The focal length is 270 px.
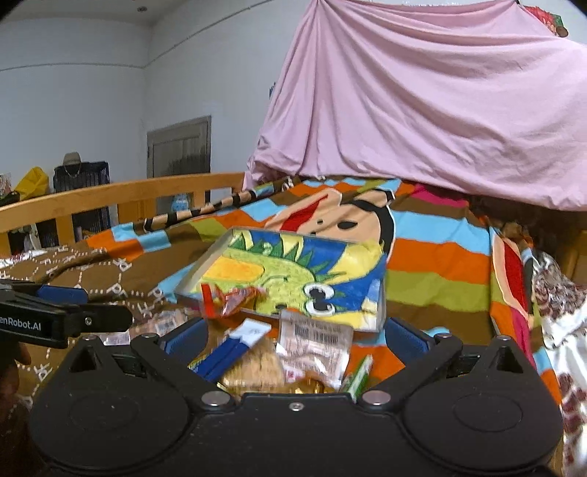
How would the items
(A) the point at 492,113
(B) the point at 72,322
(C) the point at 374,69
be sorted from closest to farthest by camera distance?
(B) the point at 72,322
(A) the point at 492,113
(C) the point at 374,69

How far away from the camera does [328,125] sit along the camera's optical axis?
937 mm

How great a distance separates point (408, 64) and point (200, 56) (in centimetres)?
148.5

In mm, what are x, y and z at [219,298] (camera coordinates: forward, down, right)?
(396, 67, -116)

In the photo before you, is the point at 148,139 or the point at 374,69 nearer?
the point at 374,69

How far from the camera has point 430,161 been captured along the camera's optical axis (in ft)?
2.10

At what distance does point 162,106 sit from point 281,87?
1400 millimetres

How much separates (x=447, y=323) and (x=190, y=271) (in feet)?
1.50

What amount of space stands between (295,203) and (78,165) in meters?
1.90

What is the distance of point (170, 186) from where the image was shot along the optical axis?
72.8cm

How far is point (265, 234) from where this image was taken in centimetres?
62.3

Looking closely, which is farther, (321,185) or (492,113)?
(321,185)

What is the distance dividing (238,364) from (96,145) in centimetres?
242.3

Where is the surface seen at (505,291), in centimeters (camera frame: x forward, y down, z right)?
(36.5, 6.4, 35.3)

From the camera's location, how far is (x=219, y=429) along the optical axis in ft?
0.15

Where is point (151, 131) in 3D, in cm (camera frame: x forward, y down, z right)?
(192.6, -104.3, -123.8)

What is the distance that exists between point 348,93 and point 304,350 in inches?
35.47

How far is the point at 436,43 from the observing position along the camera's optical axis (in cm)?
55.7

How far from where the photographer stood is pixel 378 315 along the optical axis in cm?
41.2

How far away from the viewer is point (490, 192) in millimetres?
527

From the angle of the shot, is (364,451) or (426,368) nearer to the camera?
(364,451)

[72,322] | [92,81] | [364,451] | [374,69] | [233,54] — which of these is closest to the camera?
[364,451]

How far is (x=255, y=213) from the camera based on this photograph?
2.338 feet
